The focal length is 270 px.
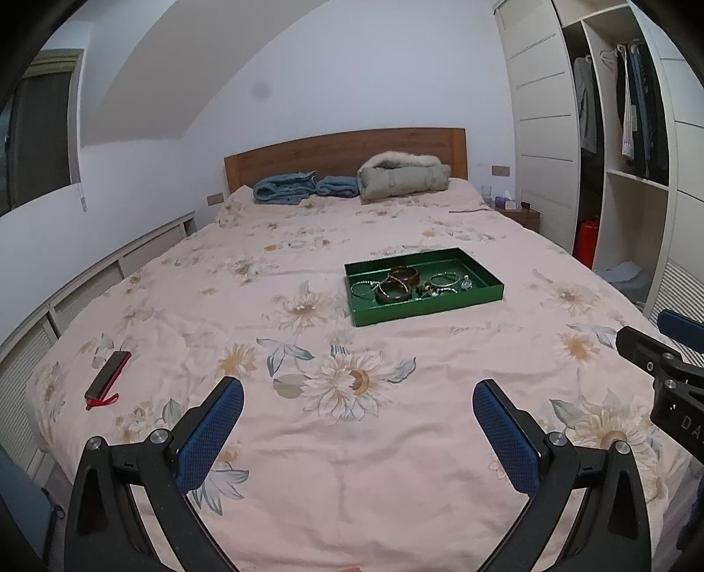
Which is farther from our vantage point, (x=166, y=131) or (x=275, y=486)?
(x=166, y=131)

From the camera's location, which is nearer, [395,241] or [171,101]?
[395,241]

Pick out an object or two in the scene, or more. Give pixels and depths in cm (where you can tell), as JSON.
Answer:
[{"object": "phone", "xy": [107, 374]}, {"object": "green tray", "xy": [429, 308], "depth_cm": 47.2}, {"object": "jewelry", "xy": [398, 283], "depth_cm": 57.0}, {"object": "bed", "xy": [308, 462], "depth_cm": 25.1}]

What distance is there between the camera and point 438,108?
5.135ft

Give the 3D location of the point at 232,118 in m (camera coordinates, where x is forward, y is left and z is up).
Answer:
(1.622, 0.991, 1.433)

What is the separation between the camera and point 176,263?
0.971 m

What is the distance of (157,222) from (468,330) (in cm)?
214.3

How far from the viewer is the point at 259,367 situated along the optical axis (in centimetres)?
38.5

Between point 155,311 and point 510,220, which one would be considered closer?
point 155,311

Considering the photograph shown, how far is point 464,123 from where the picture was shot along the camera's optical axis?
5.254 feet

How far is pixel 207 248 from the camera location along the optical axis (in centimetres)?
109.5

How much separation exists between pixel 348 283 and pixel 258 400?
334 mm

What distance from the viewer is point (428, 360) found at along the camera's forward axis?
14.70 inches

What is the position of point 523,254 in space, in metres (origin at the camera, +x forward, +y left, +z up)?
(0.675, -0.479, 0.130)

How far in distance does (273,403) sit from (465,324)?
0.324m

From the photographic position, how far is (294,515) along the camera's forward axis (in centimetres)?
19.5

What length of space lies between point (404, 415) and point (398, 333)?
16.4 centimetres

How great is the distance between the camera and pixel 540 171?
4.687ft
